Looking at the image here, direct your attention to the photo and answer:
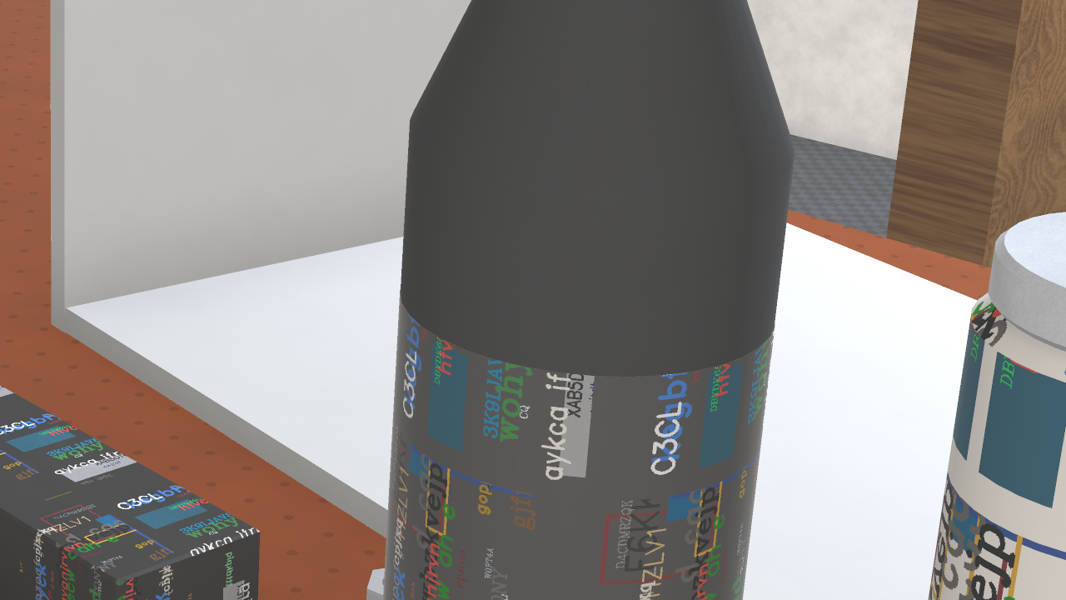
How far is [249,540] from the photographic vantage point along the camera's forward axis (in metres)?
0.61

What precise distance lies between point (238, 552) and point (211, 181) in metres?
0.27

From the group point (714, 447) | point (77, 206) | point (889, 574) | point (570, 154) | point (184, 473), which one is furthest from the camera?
point (77, 206)

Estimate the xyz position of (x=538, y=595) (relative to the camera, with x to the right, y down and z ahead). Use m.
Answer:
(0.001, 0.058, 0.454)

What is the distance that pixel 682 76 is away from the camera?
0.43m

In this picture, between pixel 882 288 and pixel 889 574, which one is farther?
pixel 882 288

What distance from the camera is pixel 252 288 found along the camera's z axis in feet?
2.79

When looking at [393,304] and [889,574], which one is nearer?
[889,574]

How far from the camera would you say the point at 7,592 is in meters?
0.61

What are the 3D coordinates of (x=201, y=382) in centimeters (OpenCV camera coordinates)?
(-10.9, 2.7, 76.9)

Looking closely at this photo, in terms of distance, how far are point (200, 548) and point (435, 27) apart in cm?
34.3

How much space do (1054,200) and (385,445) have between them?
1263 millimetres

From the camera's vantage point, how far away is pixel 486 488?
450 mm

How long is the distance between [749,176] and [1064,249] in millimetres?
151

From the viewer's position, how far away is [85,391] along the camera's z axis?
778 mm

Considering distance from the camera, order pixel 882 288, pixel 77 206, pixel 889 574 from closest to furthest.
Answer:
1. pixel 889 574
2. pixel 77 206
3. pixel 882 288

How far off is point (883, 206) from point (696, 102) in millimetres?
3049

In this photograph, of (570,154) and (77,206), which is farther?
(77,206)

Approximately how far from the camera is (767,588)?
662mm

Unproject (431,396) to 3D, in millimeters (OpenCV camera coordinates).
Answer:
(-20, 19, 454)

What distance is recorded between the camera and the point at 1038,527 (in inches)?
21.48

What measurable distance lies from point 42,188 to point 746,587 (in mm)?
423

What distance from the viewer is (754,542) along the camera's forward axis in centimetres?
68.9
